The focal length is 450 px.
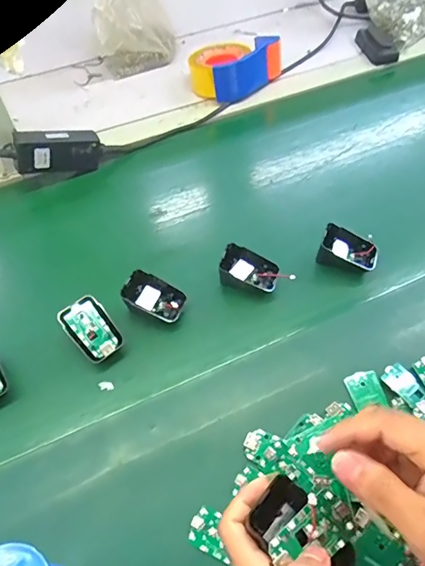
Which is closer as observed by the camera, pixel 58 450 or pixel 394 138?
pixel 58 450

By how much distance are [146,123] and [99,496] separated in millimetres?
577

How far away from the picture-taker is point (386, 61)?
0.817 meters

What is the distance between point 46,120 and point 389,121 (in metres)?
0.566

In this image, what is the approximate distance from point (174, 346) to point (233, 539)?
248 mm

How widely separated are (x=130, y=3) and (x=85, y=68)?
0.552 ft

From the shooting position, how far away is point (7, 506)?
0.394 m

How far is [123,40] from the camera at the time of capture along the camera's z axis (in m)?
0.763

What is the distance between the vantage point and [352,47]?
2.811 feet

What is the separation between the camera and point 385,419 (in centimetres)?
27.0

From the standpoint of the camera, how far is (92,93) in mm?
796

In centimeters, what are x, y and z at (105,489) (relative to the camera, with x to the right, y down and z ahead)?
(-9.7, 18.8, 40.3)

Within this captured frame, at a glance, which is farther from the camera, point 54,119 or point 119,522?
point 54,119

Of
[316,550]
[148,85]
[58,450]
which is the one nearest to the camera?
[316,550]

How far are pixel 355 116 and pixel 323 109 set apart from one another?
7.7 centimetres

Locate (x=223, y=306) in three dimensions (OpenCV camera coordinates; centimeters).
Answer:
(1.3, 2.8, 52.2)

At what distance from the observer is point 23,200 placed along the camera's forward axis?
0.667 meters

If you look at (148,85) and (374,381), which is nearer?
(374,381)

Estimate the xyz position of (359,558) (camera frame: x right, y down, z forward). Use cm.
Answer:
(11.9, 22.5, 36.3)

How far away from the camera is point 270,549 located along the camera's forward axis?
0.877 feet

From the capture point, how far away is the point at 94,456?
1.380 feet

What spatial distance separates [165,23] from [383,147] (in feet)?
1.523

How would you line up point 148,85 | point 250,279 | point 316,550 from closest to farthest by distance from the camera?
point 316,550 < point 250,279 < point 148,85
